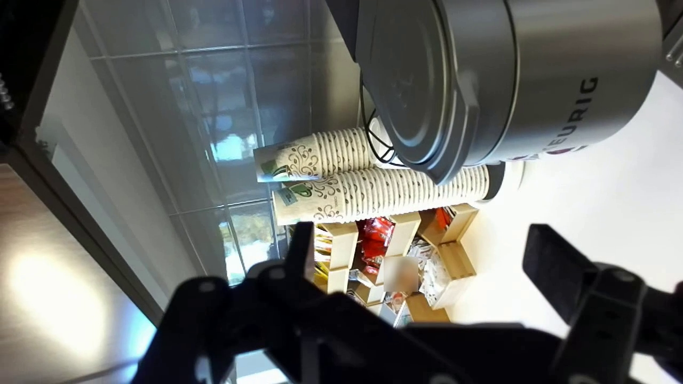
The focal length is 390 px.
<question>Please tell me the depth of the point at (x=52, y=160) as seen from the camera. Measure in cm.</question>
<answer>36.4 cm</answer>
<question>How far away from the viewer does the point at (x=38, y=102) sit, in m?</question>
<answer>0.354 m</answer>
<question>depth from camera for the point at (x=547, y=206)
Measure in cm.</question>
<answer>61.4 cm</answer>
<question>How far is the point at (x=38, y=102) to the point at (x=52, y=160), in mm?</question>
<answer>53 mm</answer>
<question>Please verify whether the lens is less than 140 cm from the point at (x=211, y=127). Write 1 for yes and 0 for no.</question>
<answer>1</answer>
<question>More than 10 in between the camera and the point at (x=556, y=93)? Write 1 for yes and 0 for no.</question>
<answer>0</answer>
